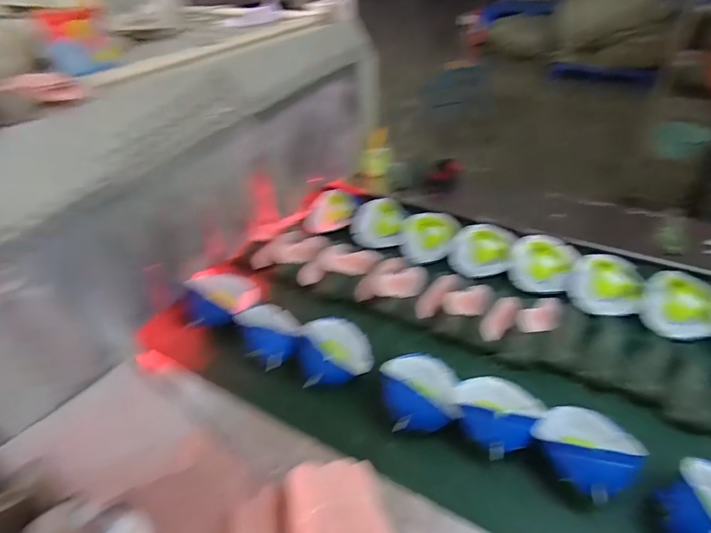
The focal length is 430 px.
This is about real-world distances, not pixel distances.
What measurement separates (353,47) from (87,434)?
1.181 m

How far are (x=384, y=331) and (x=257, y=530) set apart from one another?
1.570 ft

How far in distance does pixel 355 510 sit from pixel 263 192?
730 mm

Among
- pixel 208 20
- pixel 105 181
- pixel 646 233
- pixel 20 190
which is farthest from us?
pixel 208 20

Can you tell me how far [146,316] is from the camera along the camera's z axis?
82.9 centimetres

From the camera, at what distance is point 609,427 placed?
27.14 inches

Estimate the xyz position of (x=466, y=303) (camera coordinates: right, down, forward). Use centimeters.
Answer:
(23.1, 7.6, 89.3)

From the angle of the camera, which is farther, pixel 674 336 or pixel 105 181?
pixel 674 336

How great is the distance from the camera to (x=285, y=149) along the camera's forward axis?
104.6 cm

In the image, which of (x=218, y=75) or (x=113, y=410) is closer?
(x=113, y=410)

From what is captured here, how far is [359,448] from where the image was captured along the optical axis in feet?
2.538

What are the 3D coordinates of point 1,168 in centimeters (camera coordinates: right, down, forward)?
(-46.3, -12.8, 56.2)

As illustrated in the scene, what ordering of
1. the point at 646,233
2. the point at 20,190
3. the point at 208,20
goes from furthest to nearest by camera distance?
1. the point at 208,20
2. the point at 646,233
3. the point at 20,190

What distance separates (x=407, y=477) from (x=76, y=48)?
2.950ft

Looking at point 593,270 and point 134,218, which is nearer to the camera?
point 134,218

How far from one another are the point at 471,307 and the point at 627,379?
305 millimetres

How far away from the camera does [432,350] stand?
34.97 inches

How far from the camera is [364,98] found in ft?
4.517

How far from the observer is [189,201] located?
863mm

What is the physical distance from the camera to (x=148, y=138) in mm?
756

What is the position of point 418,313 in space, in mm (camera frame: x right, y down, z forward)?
(130, 97, 893)

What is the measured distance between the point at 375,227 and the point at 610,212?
0.670 meters

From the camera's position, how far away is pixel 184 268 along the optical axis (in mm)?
893
